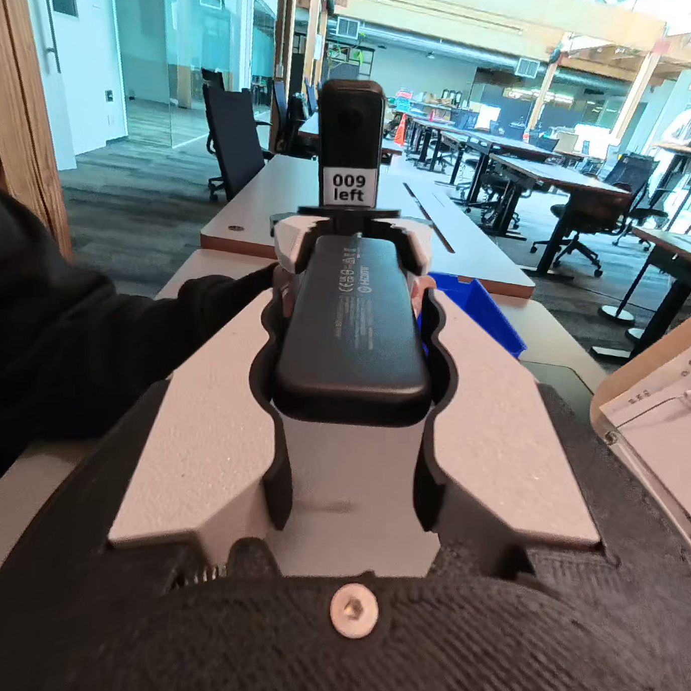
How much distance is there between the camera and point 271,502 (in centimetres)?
7.5

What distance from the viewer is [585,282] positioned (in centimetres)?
345.7

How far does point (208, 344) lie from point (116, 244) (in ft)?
9.358

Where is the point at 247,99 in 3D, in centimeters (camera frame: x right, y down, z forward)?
(-36.1, -91.8, 146.7)

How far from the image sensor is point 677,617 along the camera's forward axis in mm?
53

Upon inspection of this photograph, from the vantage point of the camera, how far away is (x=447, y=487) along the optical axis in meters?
0.070

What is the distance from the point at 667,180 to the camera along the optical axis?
14.019ft

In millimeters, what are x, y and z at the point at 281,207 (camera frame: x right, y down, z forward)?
(-177, -390, 1114)

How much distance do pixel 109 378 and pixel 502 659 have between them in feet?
1.285

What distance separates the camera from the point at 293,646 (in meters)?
0.048

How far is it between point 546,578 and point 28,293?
432mm

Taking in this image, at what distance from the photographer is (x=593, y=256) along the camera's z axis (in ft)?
12.097

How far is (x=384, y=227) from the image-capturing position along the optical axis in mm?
228

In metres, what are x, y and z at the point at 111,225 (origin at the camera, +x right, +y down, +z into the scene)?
(-1.579, -0.827, 2.750)

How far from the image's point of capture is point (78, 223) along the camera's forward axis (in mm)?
2677
